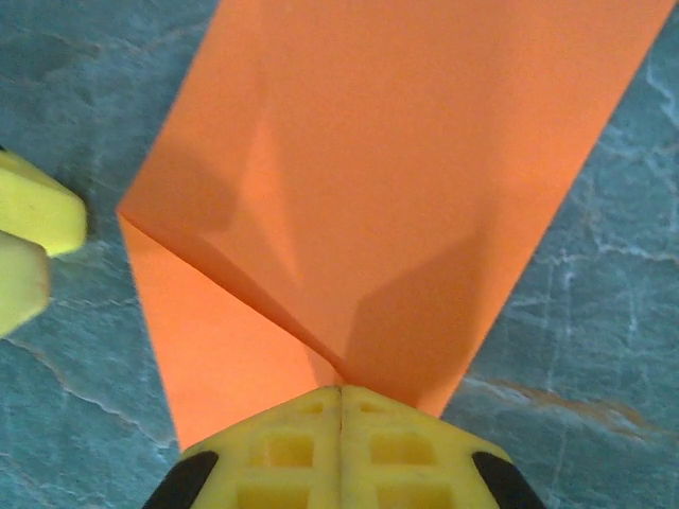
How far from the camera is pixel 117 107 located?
126 millimetres

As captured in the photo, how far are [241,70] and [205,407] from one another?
0.091 metres

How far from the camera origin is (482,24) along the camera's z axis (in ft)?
0.287

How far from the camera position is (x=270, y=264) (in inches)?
4.16

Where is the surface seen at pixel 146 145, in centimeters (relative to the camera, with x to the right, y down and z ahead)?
(-5.8, -3.1, 12.2)

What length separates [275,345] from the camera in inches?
4.11

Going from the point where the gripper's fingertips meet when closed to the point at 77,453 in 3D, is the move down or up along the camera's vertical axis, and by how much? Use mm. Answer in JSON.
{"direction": "down", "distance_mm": 30}

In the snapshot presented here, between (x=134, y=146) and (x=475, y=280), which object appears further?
(x=134, y=146)

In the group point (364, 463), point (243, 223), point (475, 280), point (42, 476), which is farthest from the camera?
point (42, 476)

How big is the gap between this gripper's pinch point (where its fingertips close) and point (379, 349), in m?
0.015

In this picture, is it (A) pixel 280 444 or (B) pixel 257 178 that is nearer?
(A) pixel 280 444

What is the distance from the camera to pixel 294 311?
103 mm

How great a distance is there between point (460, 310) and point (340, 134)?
0.050m

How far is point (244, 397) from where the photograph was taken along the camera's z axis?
0.352ft

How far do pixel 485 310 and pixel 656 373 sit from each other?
0.106 feet

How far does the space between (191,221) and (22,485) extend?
0.116 meters

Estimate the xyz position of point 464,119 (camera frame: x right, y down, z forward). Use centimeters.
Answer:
(2.6, -2.8, 8.9)

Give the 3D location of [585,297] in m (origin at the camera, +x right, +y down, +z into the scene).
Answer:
(0.048, 0.009, 0.081)

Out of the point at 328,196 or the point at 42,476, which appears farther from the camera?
the point at 42,476

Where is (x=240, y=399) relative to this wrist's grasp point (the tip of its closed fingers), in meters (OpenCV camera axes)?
(-0.027, 0.003, 0.014)

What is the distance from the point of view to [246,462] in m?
0.063

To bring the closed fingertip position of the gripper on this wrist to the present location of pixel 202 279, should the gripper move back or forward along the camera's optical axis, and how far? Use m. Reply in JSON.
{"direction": "forward", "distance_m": 0.020}

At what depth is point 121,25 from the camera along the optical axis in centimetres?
12.5

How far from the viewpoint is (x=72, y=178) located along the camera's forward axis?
0.437 feet

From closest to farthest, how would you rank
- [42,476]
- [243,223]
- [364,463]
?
[364,463], [243,223], [42,476]
